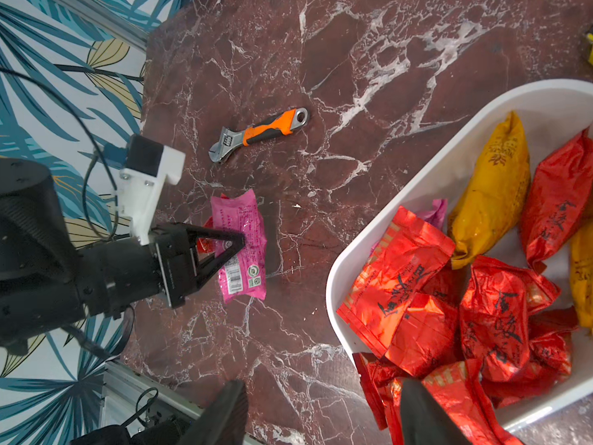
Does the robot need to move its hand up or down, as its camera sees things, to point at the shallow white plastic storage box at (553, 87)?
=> up
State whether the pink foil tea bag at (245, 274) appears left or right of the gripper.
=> left
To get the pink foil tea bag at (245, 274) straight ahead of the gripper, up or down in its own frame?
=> down
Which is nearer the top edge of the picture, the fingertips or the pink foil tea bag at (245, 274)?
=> the pink foil tea bag at (245, 274)
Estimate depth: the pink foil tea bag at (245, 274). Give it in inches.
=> 14.2
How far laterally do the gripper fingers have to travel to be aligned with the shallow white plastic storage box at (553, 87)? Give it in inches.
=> 5.9 right
